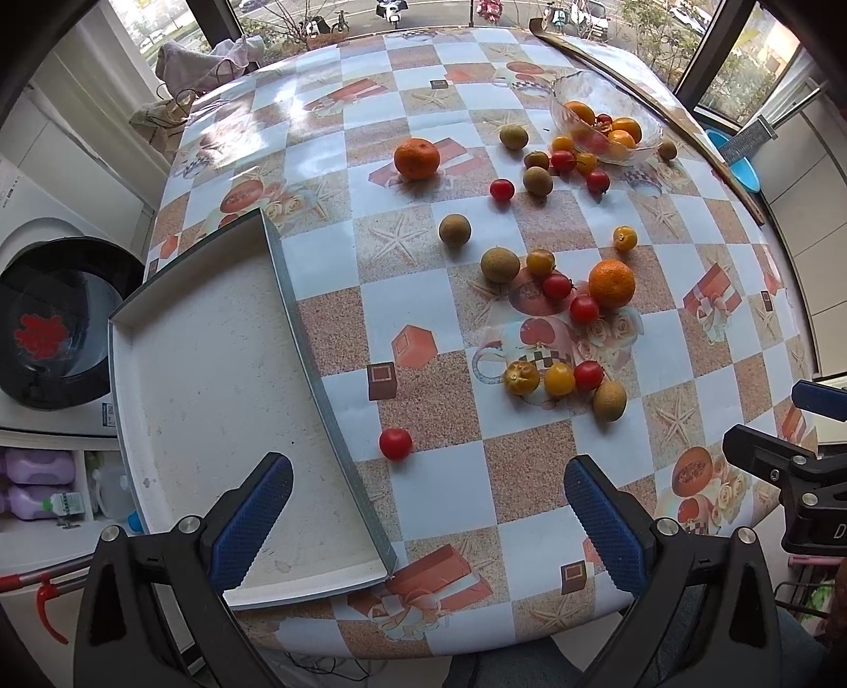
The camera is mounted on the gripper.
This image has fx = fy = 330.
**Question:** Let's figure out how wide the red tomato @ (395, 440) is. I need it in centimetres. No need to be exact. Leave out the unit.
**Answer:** 2

